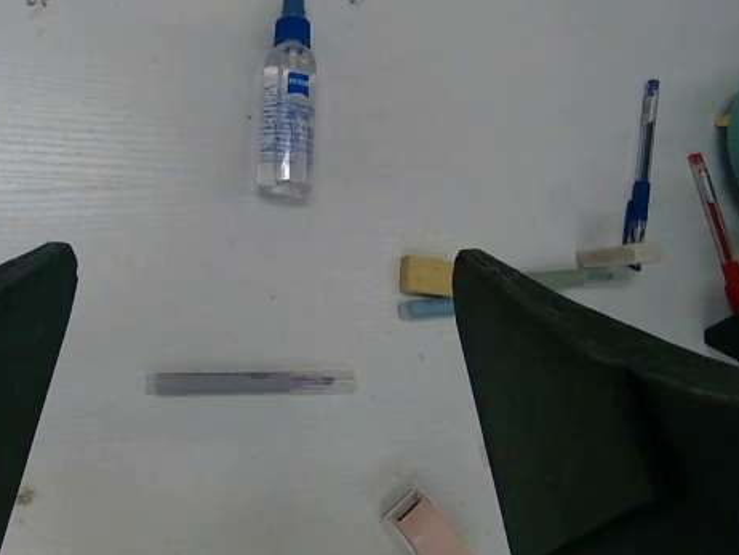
Given the gripper's current pointing direction, how far ahead of the fingertips is the blue pen at pixel x=642, y=162? Give it in centimetres. Number only. 22.3
Is the grey pen at pixel x=250, y=384 within a radius of 10cm around the gripper fingertips? No
If I wanted my jaws lined up with the blue pen at pixel x=642, y=162, how far would I slide sideways? Give it in centimetres. 26.7 right
